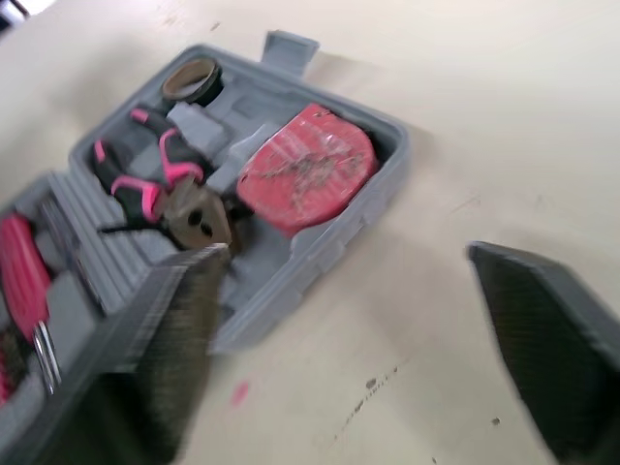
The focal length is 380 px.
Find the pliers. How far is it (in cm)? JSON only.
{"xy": [181, 207], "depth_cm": 18.6}
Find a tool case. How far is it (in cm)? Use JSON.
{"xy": [134, 270], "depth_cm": 18.1}
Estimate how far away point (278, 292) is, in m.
0.14
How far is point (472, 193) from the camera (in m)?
0.16
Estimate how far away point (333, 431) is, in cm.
13.2
